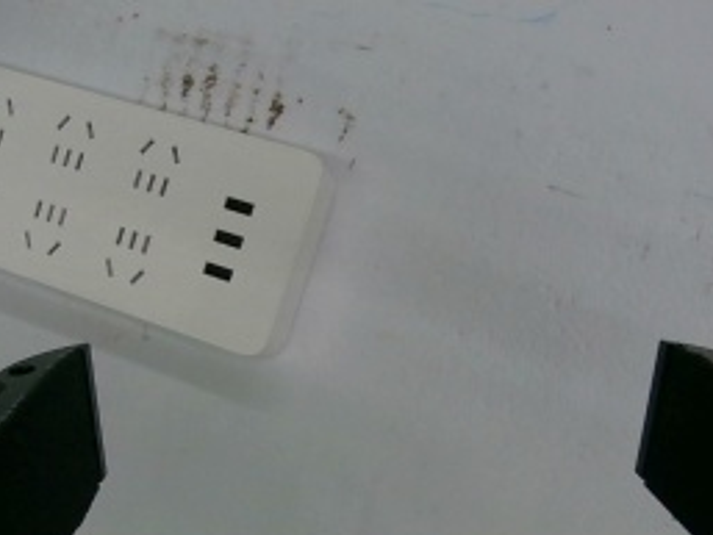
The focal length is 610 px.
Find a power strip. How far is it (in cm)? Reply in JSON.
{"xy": [92, 195], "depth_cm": 25.8}
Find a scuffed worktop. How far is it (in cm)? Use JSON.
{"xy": [553, 345], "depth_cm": 24.6}
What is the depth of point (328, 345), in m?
0.27
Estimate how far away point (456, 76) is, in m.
0.26
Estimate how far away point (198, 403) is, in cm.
27.8
